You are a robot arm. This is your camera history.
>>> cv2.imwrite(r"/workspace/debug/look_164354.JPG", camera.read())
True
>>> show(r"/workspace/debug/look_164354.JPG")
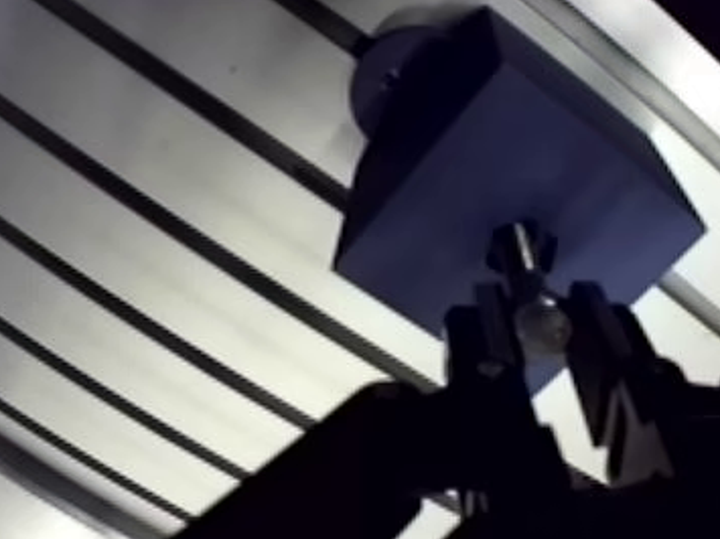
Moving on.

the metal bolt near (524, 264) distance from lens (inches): 7.4
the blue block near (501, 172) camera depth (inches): 7.6
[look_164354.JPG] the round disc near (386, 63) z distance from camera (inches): 9.6
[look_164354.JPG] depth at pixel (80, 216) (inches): 11.6
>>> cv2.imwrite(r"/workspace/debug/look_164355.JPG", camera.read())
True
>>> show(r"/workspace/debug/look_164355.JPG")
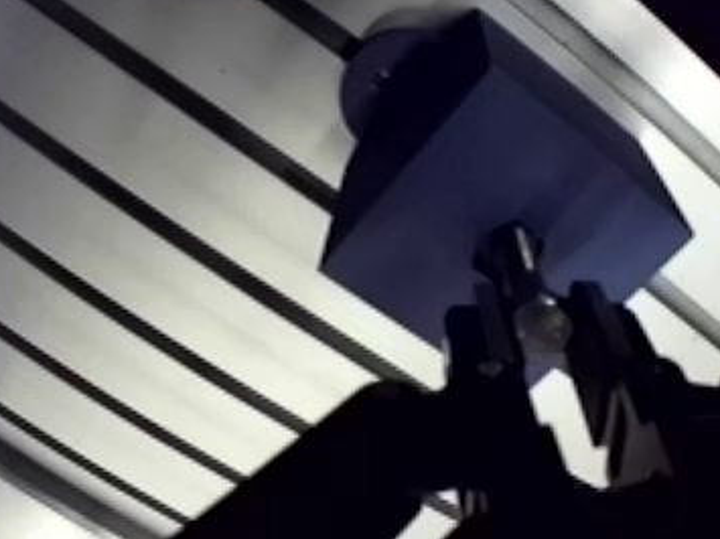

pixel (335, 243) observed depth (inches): 8.3
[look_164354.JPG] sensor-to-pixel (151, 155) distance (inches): 11.0
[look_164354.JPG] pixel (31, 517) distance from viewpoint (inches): 15.4
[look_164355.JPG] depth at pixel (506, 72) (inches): 7.3
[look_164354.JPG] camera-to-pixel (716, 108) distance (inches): 9.8
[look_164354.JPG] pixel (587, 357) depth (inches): 6.1
